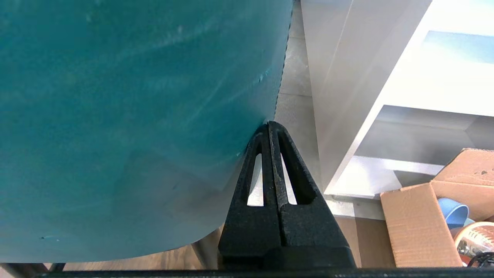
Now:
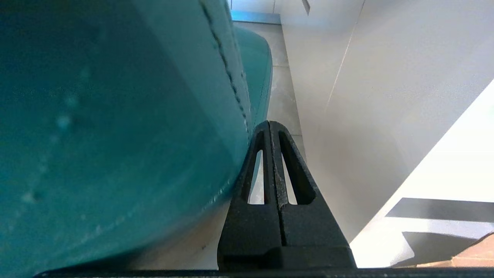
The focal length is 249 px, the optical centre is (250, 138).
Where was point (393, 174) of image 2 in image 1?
[379, 90]
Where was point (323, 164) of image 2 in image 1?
[328, 113]
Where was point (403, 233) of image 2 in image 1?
[395, 172]
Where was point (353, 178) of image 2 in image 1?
[351, 110]
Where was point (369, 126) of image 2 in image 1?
[365, 62]
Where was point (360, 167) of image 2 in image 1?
[356, 99]
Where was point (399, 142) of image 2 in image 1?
[385, 63]
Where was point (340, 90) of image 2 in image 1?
[346, 43]
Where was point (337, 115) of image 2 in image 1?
[343, 65]
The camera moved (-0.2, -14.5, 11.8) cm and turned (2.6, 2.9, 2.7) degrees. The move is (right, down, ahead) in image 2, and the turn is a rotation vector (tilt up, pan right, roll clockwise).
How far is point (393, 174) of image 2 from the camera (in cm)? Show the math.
Match in image 1: (379, 90)
Lens distortion: small
Corrected for the turn = (379, 90) rotated by (-2.6, -2.9, -2.7) degrees = (360, 97)
Parallax in y = 97 - 174 = -77 px
Pixels from centre = 97 - 138 = -41 px
Depth = (focal length * move down - pixels from centre * move ahead) / parallax = (249 * (-14.5) - (-41) * 11.8) / (-77) = (-3610.5 - (-483.8)) / (-77) = -3126.7 / (-77) = 40.6 cm
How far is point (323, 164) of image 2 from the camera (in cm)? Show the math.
Match in image 1: (328, 113)
Lens distortion: small
Corrected for the turn = (328, 113) rotated by (-2.6, -2.9, -2.7) degrees = (313, 121)
Parallax in y = 121 - 164 = -43 px
Pixels from centre = 121 - 138 = -17 px
Depth = (focal length * move down - pixels from centre * move ahead) / parallax = (249 * (-14.5) - (-17) * 11.8) / (-43) = (-3610.5 - (-200.6)) / (-43) = -3409.9 / (-43) = 79.3 cm
